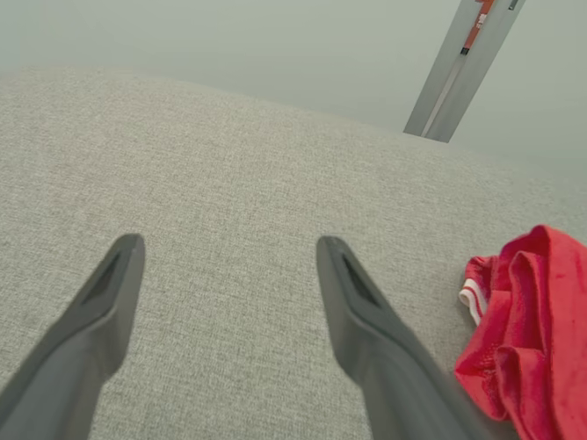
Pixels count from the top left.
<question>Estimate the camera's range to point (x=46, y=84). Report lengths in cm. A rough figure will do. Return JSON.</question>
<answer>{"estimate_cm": 37}</answer>
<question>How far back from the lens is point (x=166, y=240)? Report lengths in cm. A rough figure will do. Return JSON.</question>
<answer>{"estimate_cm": 23}</answer>
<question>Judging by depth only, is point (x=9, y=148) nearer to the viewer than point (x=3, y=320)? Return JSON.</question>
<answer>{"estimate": false}</answer>
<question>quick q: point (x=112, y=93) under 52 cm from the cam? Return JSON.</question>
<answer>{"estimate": true}</answer>
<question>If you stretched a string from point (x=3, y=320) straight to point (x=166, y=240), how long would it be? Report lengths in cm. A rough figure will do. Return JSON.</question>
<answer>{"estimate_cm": 9}</answer>
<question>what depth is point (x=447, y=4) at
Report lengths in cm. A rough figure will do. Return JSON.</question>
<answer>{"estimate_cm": 67}</answer>
